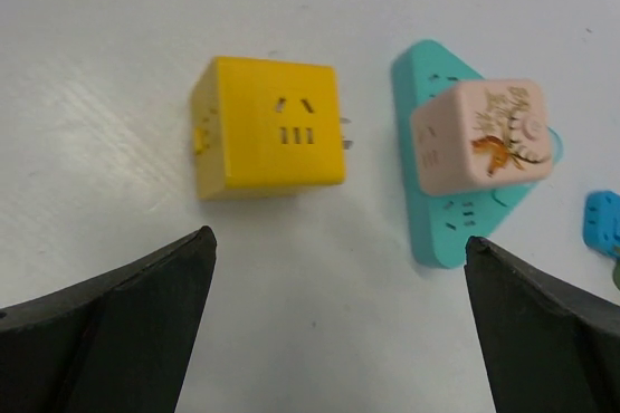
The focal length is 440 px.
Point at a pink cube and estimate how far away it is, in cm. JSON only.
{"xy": [480, 135], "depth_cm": 22.2}
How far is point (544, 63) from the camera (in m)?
0.403
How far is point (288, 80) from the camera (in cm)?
20.1
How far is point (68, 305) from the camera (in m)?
0.083
